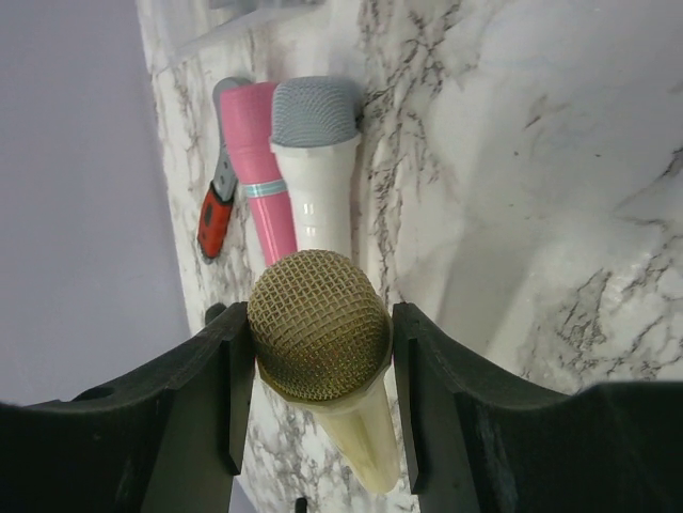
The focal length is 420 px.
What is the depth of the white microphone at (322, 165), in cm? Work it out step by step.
True span: about 4.1 cm
Opposite edges: (277, 164), (353, 167)
Span in pixels = sqrt((353 - 277)^2 + (167 - 164)^2) = 76 px
Depth = focal length * true span / span in pixels = 420 * 4.1 / 76 = 22.7 cm
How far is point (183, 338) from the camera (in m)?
0.747
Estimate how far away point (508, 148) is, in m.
0.174
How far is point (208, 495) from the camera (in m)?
0.095
